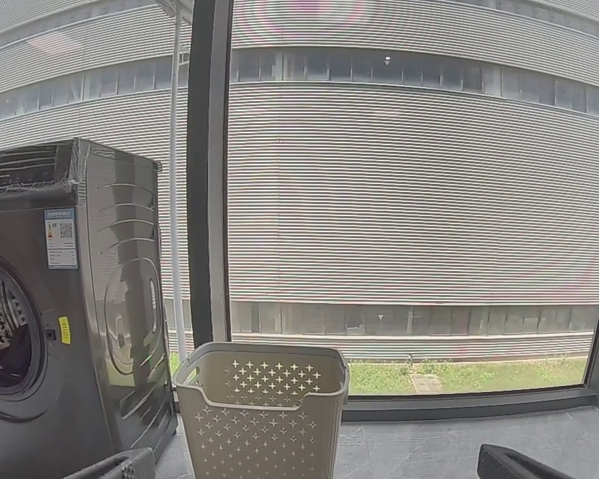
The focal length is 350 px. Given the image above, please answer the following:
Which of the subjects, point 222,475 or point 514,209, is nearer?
point 222,475

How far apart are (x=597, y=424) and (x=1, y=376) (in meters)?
1.864

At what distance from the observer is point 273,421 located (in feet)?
2.104

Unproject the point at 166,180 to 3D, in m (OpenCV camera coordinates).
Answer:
(-0.427, -0.196, 1.094)

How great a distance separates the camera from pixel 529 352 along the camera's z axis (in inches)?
43.13

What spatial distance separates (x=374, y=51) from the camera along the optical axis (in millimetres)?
1043

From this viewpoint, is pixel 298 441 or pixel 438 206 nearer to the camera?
pixel 298 441

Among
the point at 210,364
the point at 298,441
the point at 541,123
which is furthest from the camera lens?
the point at 541,123

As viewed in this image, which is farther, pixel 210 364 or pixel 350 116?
pixel 350 116

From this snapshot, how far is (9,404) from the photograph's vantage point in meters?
0.615

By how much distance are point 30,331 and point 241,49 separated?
986 millimetres

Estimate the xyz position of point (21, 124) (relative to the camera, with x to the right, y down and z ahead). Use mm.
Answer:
(-1094, -479, 1143)

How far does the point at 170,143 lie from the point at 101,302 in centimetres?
63.6

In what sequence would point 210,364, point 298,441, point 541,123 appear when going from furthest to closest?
point 541,123 → point 210,364 → point 298,441

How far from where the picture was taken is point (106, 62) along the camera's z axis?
1.103 metres

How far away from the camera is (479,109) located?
1.040m

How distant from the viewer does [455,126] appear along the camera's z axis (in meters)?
1.049

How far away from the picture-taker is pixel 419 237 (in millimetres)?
1082

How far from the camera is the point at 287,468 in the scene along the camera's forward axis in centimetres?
65.3

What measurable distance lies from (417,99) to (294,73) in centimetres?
39.6

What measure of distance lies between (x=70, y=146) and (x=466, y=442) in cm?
129.2

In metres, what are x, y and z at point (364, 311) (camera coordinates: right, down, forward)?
(0.213, 0.235, 1.116)

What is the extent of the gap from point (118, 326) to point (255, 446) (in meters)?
0.395
